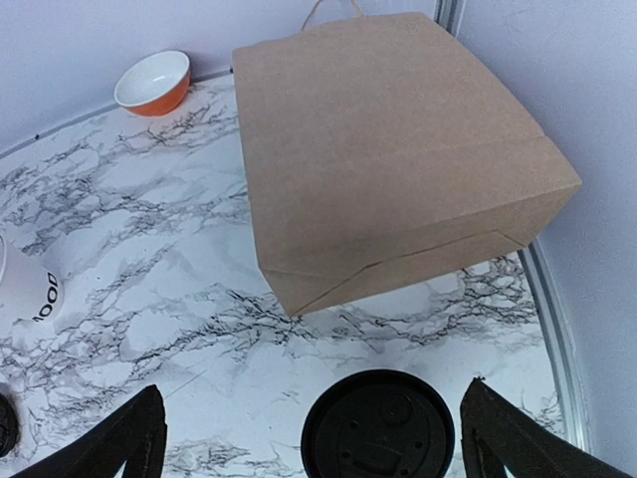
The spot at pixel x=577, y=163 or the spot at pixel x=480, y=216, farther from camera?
The spot at pixel x=577, y=163.
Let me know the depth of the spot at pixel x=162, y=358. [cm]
30.4cm.
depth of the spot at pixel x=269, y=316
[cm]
31.5cm.
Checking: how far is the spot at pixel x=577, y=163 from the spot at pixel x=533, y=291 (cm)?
13.9cm.
